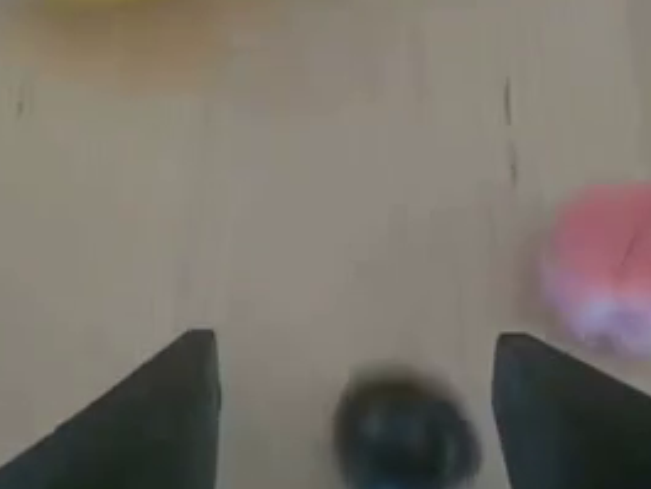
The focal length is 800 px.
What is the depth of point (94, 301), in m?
0.15
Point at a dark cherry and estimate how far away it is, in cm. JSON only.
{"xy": [406, 441], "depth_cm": 12.5}
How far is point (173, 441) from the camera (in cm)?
8.7
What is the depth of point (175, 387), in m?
0.10
